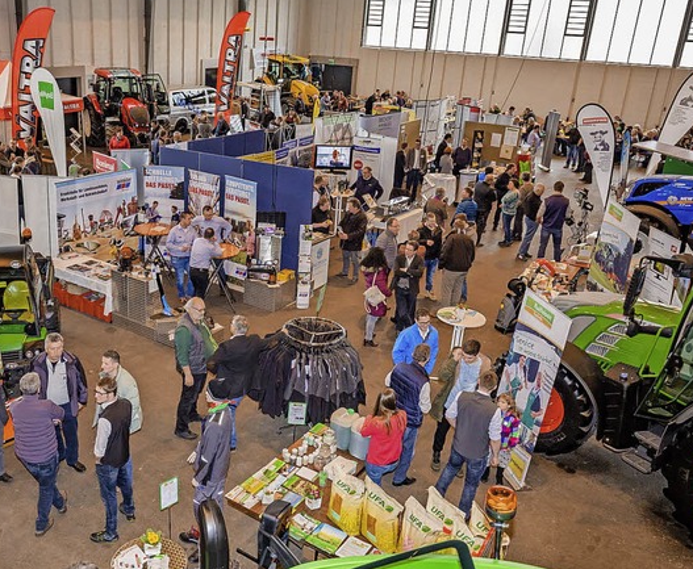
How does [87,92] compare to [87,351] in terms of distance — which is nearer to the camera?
[87,351]

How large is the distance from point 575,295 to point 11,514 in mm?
6151

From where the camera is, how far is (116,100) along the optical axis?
2067cm

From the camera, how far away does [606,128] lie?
1190cm

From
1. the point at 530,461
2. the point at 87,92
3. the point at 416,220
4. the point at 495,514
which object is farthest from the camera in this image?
the point at 87,92

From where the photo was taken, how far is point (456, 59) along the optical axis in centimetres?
2900

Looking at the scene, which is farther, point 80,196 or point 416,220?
point 416,220

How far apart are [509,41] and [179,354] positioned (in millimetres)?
24970

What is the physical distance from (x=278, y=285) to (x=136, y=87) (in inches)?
532

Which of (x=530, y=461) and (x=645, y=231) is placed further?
(x=645, y=231)

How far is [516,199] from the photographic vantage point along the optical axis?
13812 millimetres

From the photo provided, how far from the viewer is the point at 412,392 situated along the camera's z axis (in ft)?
20.6

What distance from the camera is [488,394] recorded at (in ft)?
19.3

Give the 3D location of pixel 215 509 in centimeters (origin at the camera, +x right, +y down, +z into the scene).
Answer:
(-58, 99, 295)

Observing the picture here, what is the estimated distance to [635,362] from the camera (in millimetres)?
6723

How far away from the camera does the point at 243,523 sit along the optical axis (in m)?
5.95

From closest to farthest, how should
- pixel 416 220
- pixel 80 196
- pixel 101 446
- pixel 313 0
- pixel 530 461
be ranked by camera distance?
1. pixel 101 446
2. pixel 530 461
3. pixel 80 196
4. pixel 416 220
5. pixel 313 0

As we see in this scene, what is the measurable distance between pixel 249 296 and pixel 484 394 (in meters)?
5.49

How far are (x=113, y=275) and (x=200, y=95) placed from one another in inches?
587

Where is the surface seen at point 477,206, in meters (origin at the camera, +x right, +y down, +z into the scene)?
(2.69, -1.59, 13.90)

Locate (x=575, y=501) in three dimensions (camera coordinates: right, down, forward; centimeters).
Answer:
(223, 211, 662)

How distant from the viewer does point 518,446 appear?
644 centimetres

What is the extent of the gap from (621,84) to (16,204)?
74.6 feet
